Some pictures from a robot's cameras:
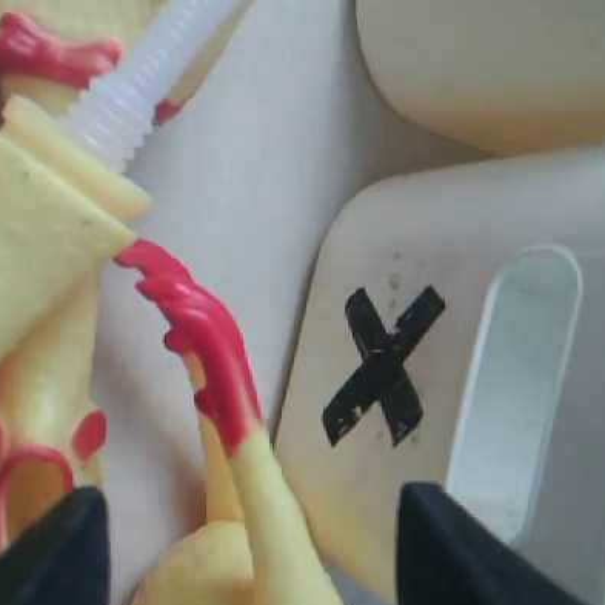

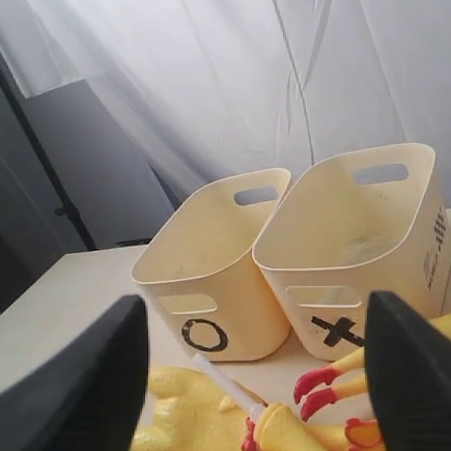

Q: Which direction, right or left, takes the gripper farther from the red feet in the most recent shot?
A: left
